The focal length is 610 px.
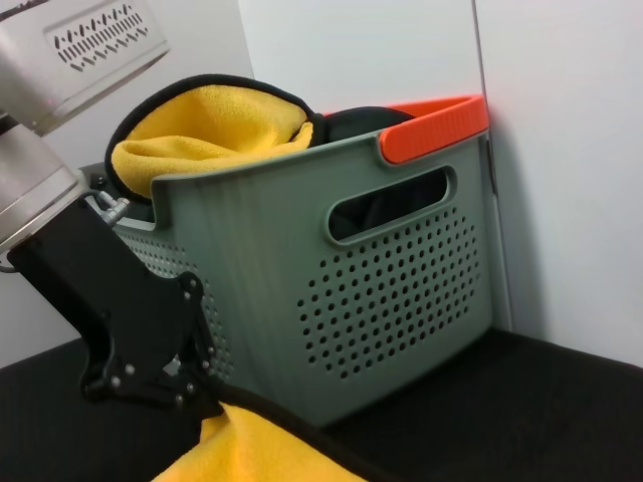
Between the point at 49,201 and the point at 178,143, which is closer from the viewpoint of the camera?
the point at 49,201

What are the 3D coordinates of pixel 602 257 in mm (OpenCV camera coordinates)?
(206, 11, 462)

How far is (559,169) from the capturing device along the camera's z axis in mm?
470

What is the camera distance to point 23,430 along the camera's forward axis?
1.805ft

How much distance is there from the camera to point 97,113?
0.73 metres

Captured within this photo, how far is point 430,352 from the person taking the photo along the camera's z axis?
1.620ft

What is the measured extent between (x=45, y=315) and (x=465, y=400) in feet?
1.69

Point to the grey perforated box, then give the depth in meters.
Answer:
(382, 291), 0.451 meters

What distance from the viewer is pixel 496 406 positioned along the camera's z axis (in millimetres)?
446

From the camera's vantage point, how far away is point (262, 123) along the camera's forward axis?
1.647 feet

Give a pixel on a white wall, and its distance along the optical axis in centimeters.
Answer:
(564,151), 46.2 centimeters

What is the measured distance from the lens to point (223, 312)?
0.42m

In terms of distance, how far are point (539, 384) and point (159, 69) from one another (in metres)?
0.58

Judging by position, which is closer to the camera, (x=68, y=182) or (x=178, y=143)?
(x=68, y=182)

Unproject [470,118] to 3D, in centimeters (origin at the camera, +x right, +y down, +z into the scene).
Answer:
(10.9, -9.5, 46.9)

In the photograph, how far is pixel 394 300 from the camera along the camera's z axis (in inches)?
18.10

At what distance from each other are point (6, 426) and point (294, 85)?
484 mm

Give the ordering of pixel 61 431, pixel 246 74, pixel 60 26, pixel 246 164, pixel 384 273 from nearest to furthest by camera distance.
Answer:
pixel 60 26 < pixel 246 164 < pixel 384 273 < pixel 61 431 < pixel 246 74

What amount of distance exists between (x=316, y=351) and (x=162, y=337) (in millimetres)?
135
